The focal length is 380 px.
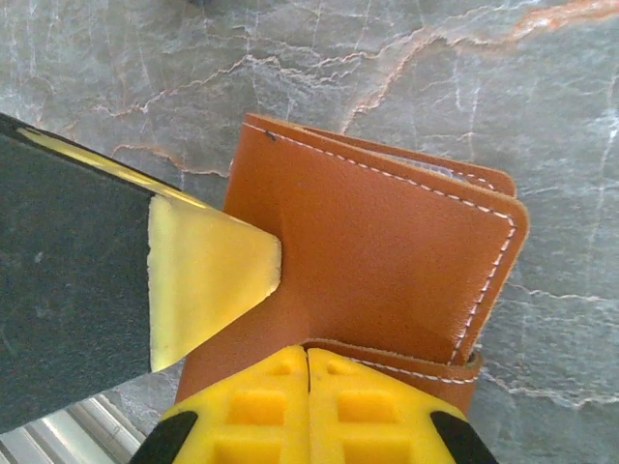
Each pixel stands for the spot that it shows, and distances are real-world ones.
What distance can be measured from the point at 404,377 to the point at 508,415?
2.8cm

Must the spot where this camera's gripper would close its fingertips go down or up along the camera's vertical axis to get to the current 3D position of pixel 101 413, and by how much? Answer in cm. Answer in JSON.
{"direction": "down", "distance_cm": 3.8}

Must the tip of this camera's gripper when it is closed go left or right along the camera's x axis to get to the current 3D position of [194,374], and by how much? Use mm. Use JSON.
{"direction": "left", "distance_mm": 36}

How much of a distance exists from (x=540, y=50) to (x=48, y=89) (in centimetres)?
16.5

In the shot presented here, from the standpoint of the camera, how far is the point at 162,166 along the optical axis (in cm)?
12.2

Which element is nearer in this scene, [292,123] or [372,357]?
[372,357]

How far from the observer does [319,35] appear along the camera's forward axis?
0.095 m

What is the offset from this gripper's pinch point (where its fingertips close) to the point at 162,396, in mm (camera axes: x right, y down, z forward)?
(-54, 24, 39)

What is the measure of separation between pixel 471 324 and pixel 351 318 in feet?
0.082

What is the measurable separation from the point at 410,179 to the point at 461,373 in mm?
39

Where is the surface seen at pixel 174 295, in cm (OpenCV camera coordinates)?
(-2.6, 1.2, 7.0)

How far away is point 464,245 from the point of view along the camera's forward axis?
7.0 centimetres

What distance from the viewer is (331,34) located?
0.093 meters

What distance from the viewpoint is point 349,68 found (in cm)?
9.2

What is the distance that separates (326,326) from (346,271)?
0.57 inches

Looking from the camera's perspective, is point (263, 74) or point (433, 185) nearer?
point (433, 185)

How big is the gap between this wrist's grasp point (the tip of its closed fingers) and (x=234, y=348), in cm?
2.4

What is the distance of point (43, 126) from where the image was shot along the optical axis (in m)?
0.149

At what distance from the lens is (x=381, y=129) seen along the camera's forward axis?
0.090 meters

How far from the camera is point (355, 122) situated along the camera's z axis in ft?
0.303

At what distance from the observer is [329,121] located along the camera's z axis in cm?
9.5

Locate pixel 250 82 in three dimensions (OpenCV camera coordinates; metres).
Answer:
(-0.018, -0.041, 0.105)

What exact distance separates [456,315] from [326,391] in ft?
0.094

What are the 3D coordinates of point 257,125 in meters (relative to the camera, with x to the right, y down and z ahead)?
(-0.014, -0.026, 0.094)

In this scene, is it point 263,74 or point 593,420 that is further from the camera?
point 263,74
